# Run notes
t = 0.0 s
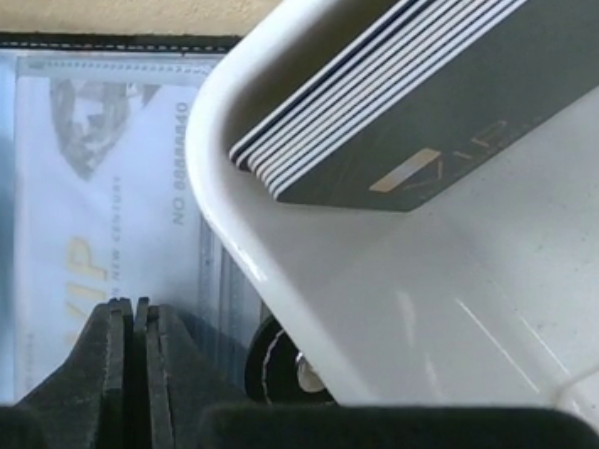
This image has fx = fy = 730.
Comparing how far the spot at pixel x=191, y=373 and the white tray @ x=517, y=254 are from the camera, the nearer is the spot at pixel x=191, y=373.
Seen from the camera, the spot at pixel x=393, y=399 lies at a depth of 3.9 inches.
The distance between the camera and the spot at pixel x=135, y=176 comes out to 6.0 inches.
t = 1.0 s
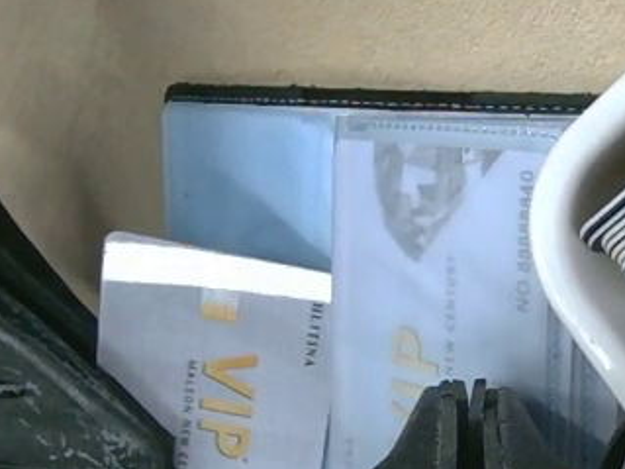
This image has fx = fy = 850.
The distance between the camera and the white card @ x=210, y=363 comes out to 7.9 inches.
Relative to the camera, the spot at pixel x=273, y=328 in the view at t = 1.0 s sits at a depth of 7.6 inches.
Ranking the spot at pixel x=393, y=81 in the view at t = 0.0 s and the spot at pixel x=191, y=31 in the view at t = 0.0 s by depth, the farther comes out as the spot at pixel x=191, y=31 in the view at t = 0.0 s.
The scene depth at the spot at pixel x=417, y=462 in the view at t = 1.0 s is 4.1 inches.
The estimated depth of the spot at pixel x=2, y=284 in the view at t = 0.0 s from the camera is 7.1 inches.
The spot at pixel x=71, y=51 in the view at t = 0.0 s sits 6.6 inches from the camera.
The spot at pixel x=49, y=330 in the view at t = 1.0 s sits 8.0 inches from the camera.
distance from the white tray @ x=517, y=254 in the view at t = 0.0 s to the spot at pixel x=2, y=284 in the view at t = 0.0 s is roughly 4.7 inches
